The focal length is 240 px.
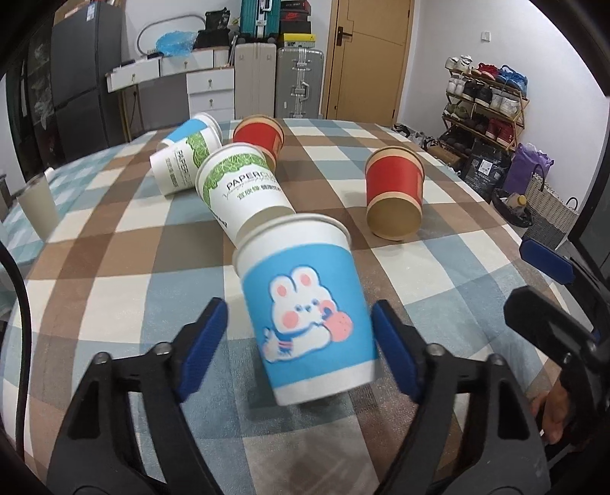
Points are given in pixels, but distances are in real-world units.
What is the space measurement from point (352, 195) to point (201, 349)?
244mm

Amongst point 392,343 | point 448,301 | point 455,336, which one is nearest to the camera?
point 392,343

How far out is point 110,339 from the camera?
0.12m

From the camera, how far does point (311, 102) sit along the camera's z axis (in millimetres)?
1639

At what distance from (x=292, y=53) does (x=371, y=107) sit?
143.0 centimetres

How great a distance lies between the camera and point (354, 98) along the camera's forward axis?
7.435ft

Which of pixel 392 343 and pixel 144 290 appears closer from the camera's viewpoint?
pixel 392 343

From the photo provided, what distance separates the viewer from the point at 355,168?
0.33 m

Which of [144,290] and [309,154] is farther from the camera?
[309,154]

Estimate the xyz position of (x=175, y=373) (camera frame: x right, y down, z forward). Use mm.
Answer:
(-41, 43, 61)

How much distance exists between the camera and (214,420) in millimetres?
99

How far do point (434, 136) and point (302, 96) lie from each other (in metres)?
1.59

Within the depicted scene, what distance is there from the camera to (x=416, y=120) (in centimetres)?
235.8

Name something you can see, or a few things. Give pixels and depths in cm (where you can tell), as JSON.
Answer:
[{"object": "green-printed white cup", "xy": [244, 187], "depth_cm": 16.8}, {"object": "grey tumbler", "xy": [38, 209]}, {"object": "white rabbit", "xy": [305, 316], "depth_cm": 9.2}]

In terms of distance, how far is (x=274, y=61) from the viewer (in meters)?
1.34

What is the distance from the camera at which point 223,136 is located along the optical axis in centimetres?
41.6

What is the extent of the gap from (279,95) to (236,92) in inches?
13.03

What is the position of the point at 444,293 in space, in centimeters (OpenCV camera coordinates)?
(12.6, 4.4, 17.3)
